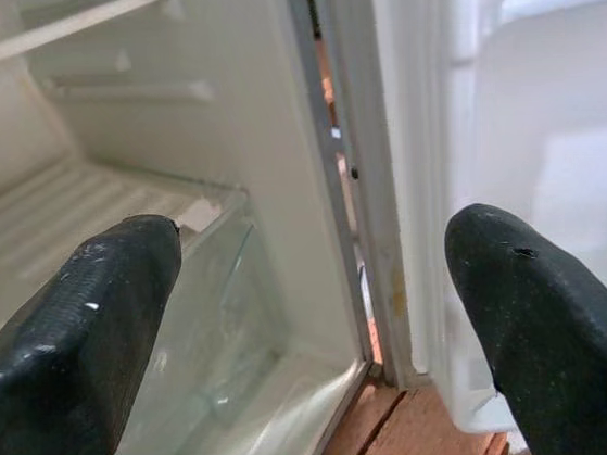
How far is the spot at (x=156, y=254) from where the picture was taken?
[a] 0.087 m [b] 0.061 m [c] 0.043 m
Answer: [a] 0.087 m
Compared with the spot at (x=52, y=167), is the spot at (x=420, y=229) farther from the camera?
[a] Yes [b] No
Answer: [b] No
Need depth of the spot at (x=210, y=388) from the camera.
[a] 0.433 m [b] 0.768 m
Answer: [a] 0.433 m
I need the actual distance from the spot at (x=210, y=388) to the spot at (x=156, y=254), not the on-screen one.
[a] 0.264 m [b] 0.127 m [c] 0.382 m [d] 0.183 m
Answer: [c] 0.382 m
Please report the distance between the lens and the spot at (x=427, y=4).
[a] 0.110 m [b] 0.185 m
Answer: [b] 0.185 m
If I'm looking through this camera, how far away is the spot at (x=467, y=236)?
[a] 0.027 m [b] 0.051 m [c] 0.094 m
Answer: [c] 0.094 m
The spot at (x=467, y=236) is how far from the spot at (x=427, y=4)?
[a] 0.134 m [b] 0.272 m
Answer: [a] 0.134 m
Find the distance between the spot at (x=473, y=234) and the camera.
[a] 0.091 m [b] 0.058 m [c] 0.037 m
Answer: [a] 0.091 m
